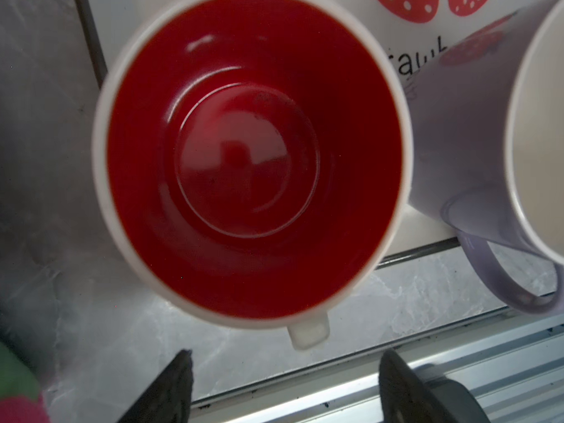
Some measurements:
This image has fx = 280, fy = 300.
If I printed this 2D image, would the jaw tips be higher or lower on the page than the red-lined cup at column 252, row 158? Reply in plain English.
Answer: The jaw tips are lower in the 2D image.
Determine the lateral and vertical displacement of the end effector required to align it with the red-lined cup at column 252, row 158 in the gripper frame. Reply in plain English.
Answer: Approximately 0.02 m left and 0.04 m up.
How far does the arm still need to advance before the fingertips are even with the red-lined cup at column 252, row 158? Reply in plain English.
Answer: About 0.08 m, forward only.
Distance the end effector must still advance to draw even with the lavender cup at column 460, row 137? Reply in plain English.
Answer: The lavender cup at column 460, row 137: 0.04 m.
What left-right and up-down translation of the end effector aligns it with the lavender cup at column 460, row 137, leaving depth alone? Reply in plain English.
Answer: Adjust 0.06 m right and 0.06 m up.
